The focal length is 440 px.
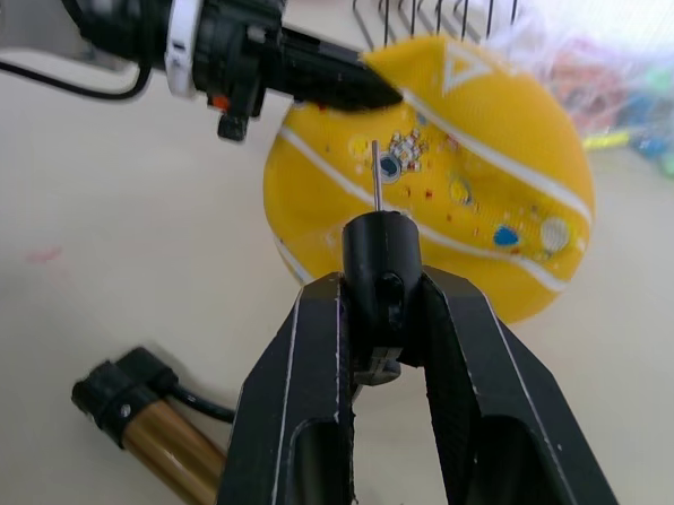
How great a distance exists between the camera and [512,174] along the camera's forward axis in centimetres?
20.5

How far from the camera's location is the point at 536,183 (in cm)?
20.0

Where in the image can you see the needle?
(376, 176)

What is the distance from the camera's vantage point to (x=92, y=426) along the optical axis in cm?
23.8

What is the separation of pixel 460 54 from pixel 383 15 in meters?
0.450

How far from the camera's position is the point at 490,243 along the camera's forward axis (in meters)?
0.221

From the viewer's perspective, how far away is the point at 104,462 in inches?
8.95

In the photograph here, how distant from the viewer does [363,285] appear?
0.283 feet

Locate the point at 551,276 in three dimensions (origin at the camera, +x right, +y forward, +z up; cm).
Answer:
(9.6, 19.6, -1.1)

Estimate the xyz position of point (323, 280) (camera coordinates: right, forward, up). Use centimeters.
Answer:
(-0.3, 9.6, -0.6)

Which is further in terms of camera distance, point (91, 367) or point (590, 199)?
point (91, 367)

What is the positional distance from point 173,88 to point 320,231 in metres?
0.102

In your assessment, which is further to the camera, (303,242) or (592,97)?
(592,97)

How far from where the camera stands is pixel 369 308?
3.33 inches

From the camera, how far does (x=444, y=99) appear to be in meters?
0.218

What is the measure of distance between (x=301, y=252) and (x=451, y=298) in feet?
0.522

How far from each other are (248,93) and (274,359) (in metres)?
0.173

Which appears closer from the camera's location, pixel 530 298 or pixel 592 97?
pixel 530 298
